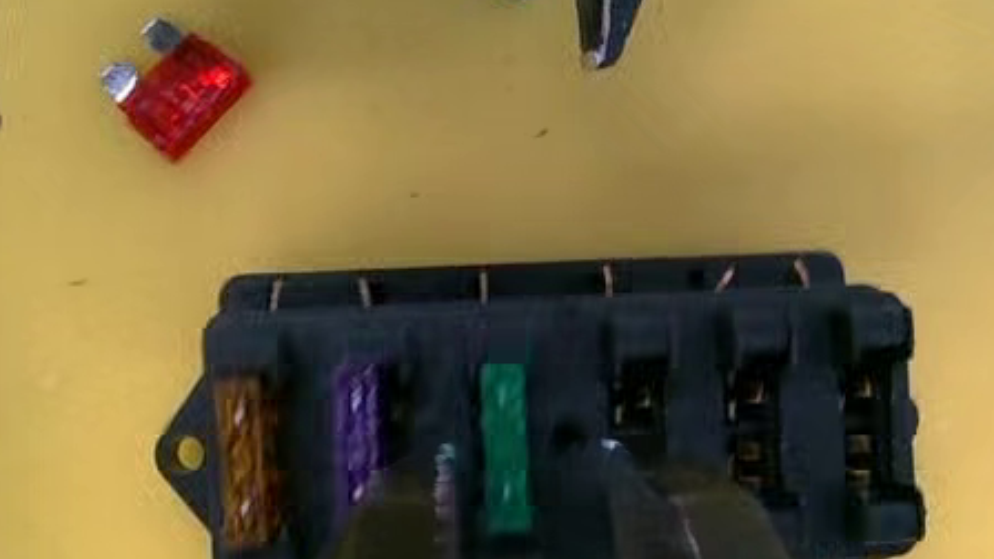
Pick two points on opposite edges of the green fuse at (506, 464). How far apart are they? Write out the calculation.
Actual size ≈ 2.2 cm
Edge pixels: (500, 363), (511, 534)
Apparent size = √((511 - 500)² + (534 - 363)²) = 171 px
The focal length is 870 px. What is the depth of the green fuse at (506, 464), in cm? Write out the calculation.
Depth = focal length · actual size / apparent size = 870 · 2.2 / 171 = 11.2 cm
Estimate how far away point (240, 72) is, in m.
0.136
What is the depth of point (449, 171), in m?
0.143
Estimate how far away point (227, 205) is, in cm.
13.9
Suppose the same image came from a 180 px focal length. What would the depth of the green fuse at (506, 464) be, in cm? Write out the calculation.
Depth = focal length · actual size / apparent size = 180 · 2.2 / 171 = 2.3 cm
